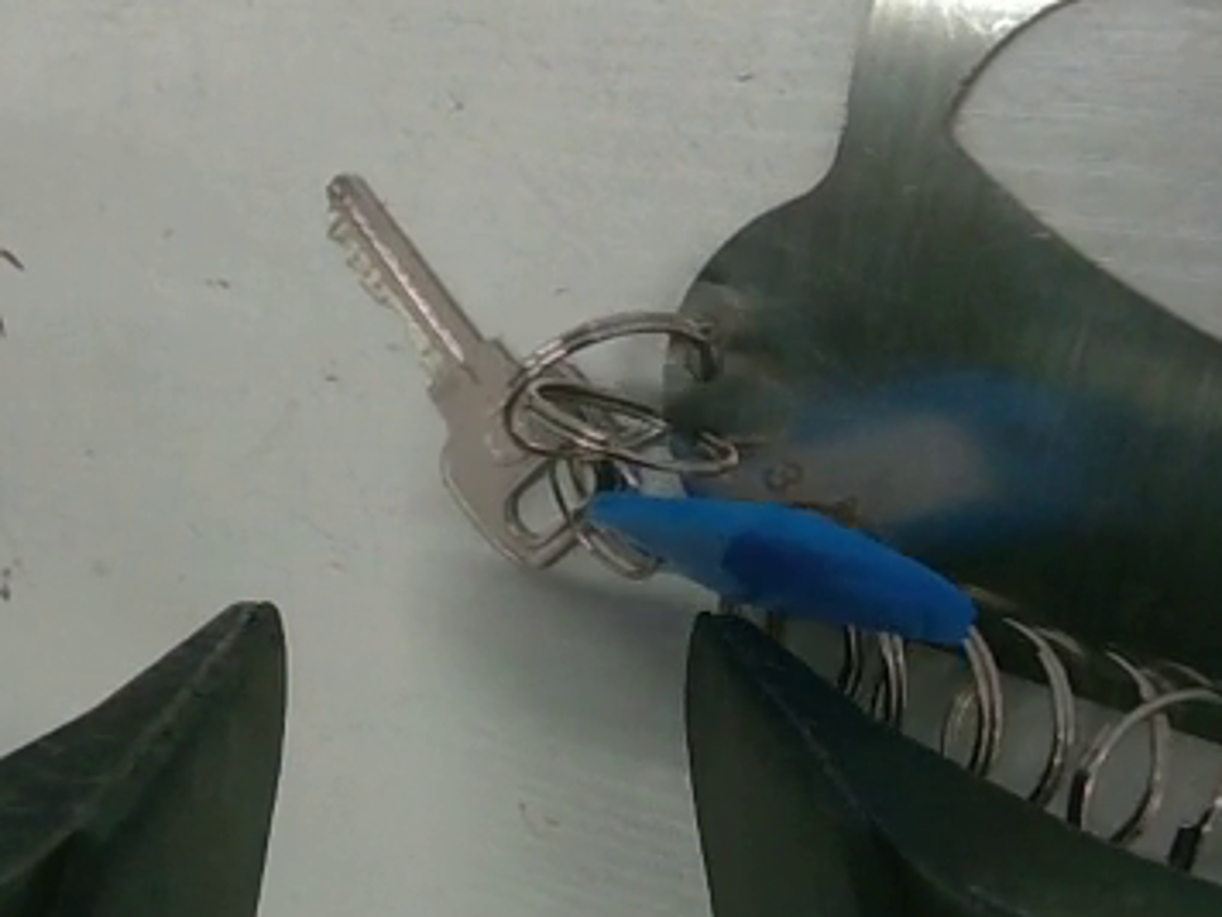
Q1. If the two objects switched spots, which would shift right in the camera's view, the small silver key at (x=492, y=472) or the blue-headed key at (x=774, y=558)?
A1. the small silver key

Q2. If this photo were flipped horizontally, which side of the blue-headed key at (x=774, y=558) would the small silver key at (x=492, y=472) appear on, left or right?
A2. right

